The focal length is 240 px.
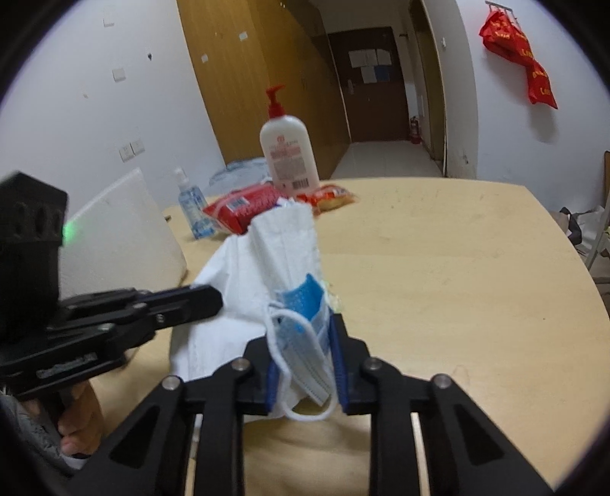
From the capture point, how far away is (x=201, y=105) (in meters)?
1.374

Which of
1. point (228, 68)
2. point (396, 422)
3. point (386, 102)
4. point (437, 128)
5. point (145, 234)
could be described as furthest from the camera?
point (386, 102)

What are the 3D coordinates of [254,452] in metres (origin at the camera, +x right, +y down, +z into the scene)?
(-0.035, 0.134, 0.118)

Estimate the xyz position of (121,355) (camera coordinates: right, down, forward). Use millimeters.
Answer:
(-80, 41, 71)

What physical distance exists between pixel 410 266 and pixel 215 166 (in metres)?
1.802

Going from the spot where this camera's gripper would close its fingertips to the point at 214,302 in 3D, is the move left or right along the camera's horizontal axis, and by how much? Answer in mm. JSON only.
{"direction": "left", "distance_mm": 54}

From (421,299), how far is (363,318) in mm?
56

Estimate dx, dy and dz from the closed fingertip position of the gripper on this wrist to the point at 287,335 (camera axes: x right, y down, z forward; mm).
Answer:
(-9, -5, -34)

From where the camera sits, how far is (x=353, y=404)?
0.214 feet

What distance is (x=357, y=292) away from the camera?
8.42 inches

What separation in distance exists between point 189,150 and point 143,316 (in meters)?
1.681

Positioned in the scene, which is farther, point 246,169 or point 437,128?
point 437,128

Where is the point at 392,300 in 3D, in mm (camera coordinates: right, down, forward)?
(78, 36, 196)

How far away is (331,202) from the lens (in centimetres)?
33.7

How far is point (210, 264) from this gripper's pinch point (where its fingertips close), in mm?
69

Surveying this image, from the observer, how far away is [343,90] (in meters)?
3.051

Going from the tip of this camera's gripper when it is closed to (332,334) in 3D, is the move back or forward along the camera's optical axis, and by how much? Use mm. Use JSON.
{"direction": "back", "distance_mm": 28}

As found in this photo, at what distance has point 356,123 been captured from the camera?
11.084ft

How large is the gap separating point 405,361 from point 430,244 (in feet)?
0.479

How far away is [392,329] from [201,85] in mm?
1996

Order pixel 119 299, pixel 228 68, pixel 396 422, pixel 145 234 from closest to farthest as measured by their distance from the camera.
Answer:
pixel 396 422, pixel 119 299, pixel 145 234, pixel 228 68

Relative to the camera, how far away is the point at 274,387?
7.5 centimetres

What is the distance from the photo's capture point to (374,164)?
8.526 ft

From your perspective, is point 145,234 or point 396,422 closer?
point 396,422

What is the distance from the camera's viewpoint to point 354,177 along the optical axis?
7.763 ft

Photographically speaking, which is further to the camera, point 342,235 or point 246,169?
point 246,169

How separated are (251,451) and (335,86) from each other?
381.2cm
